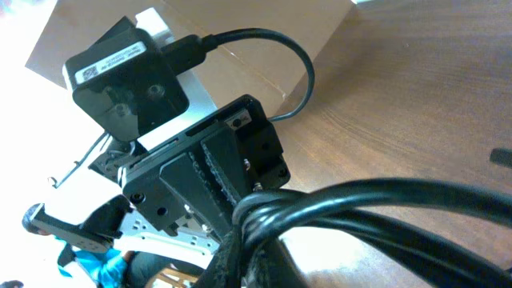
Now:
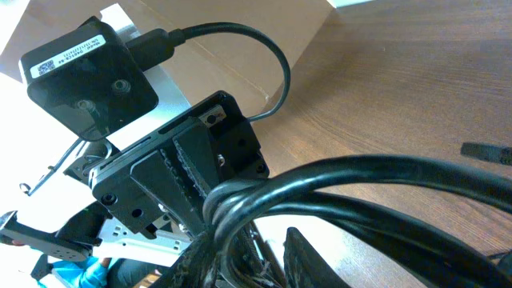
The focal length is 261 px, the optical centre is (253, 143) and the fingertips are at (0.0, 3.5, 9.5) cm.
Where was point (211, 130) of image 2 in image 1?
[237, 134]
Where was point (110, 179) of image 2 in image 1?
[139, 179]
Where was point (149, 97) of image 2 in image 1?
[180, 101]
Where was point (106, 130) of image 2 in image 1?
[138, 131]
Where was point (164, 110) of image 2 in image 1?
[191, 112]
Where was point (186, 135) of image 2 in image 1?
[214, 139]
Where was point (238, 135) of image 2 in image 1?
[262, 139]
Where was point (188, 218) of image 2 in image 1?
[215, 221]
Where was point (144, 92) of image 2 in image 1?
[176, 96]
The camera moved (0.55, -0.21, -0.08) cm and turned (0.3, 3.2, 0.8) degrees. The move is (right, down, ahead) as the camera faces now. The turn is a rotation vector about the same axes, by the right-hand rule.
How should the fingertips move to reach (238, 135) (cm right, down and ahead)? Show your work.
In image 1: (262, 139)
Lens distortion: small
Without the rotation = (262, 139) rotated by (-0.3, -3.2, -0.8) degrees = (247, 140)
Parallax in x = 247 - 238 = 9 px, too small to triangulate
Depth ≈ 17.8 cm
Right of the camera = (x - centre x) · depth / focal length = (238 - 253) · 17.8 / 261 = -1.0 cm
Down from the camera = (y - centre y) · depth / focal length = (135 - 143) · 17.8 / 261 = -0.5 cm
From the fingertips = (right, down, depth) - fingertips = (-1.0, -0.5, 17.8) - (0.0, 3.5, 9.5) = (-1.0, -4.0, 8.3) cm
Between the fingers? no
